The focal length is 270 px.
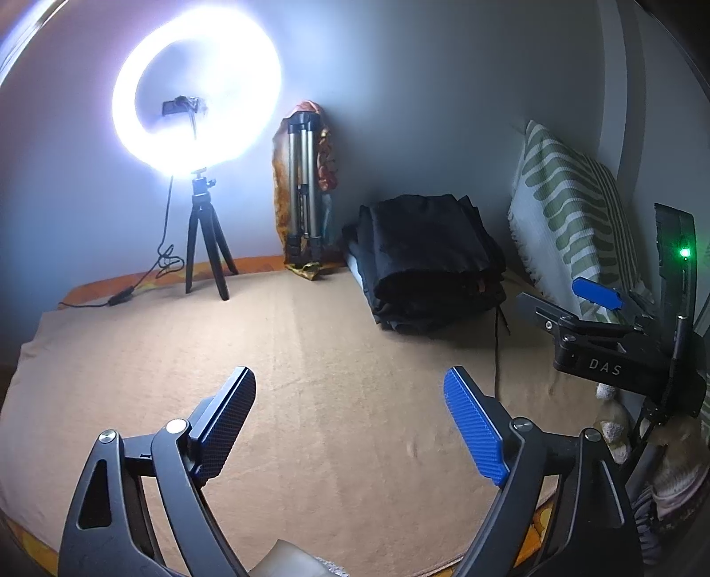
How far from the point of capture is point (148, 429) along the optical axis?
20.3cm

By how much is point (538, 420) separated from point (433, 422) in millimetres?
140

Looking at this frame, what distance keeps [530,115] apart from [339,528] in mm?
841

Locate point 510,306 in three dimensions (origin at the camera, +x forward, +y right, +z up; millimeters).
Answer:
(446, 295, -16)

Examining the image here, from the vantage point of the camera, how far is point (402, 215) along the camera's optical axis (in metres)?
0.448

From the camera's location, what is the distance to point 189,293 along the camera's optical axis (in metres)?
0.411

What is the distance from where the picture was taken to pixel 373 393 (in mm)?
291

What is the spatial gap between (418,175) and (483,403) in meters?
0.526

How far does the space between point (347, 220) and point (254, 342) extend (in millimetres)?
312

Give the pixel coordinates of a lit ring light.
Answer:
[195, 92]

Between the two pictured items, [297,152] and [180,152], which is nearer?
[180,152]

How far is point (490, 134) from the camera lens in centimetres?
48.3

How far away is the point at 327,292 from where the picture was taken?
0.444m

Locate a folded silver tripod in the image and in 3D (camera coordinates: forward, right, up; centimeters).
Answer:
[304, 190], at (43.8, -7.7, 18.0)

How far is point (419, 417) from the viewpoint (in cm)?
26.6

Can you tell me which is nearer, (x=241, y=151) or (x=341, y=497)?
(x=341, y=497)

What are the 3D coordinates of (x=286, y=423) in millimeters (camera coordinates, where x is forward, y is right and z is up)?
(249, -63, -126)

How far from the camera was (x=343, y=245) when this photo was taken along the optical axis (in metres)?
0.534

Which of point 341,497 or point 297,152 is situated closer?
point 341,497
